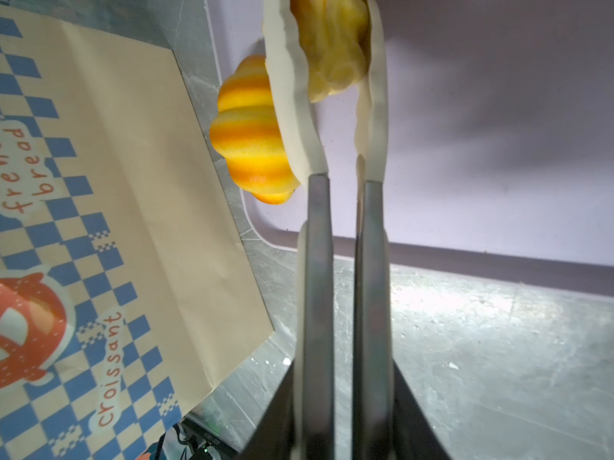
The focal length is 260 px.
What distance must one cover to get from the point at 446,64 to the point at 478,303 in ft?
0.424

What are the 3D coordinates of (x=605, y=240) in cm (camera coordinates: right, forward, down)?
(13.8, 10.1, 0.5)

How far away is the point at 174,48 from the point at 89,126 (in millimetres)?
113

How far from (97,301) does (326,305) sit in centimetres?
17.1

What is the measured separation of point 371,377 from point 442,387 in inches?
6.41

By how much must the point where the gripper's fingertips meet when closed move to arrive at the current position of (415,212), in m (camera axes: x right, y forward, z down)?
(0.056, 0.058, -0.058)

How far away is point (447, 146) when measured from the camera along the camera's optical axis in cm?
13.1

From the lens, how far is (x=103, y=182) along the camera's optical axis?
19.3 cm

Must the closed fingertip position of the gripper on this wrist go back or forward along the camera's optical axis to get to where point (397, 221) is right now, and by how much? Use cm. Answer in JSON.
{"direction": "forward", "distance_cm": 6.7}

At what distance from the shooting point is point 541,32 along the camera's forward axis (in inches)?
3.76

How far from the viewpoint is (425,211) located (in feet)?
0.488

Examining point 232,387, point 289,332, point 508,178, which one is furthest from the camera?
point 232,387

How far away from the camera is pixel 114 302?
18.3cm

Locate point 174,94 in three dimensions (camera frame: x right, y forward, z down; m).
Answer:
(-0.116, 0.248, -0.115)

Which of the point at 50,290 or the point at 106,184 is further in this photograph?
the point at 106,184

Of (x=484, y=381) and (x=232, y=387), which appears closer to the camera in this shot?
(x=484, y=381)

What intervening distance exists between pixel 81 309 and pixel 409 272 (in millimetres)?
199

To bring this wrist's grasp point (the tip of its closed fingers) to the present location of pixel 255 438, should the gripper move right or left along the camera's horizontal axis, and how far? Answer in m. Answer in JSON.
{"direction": "left", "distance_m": 0.023}

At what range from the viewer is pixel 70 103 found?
0.190 meters

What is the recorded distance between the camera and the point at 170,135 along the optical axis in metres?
0.238

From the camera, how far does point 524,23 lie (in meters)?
0.098

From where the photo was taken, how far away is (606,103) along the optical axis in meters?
0.089

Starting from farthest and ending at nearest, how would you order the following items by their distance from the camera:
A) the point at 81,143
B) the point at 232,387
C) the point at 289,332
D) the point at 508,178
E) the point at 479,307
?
the point at 232,387, the point at 289,332, the point at 81,143, the point at 479,307, the point at 508,178

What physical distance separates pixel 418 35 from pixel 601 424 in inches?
8.76

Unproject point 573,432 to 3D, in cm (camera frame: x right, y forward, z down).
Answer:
(15.6, 13.3, 11.2)

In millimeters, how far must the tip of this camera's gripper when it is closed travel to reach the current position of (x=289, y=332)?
186
